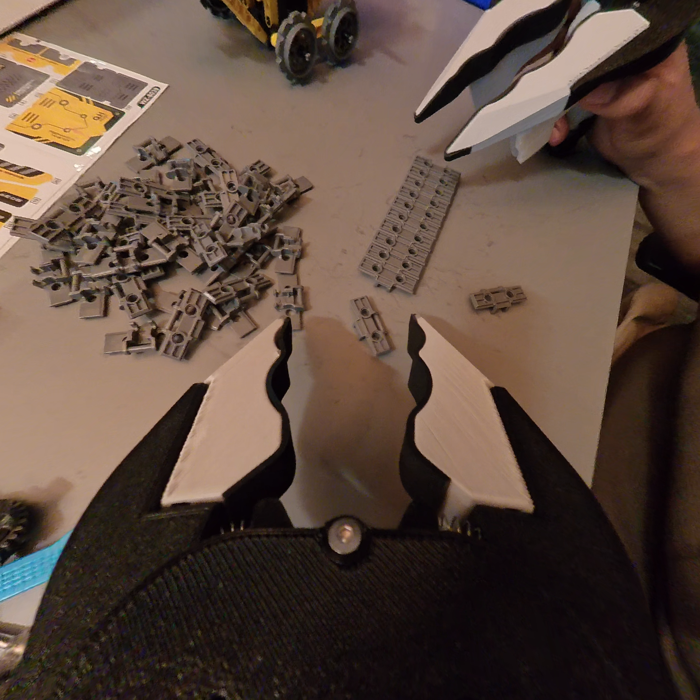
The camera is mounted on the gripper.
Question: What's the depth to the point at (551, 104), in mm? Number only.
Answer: 162

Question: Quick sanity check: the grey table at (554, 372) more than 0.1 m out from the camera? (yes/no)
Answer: yes

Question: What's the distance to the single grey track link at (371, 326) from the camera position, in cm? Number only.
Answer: 17.4

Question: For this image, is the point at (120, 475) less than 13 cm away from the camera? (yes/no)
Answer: yes

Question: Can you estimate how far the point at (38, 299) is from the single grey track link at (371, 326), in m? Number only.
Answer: 0.183

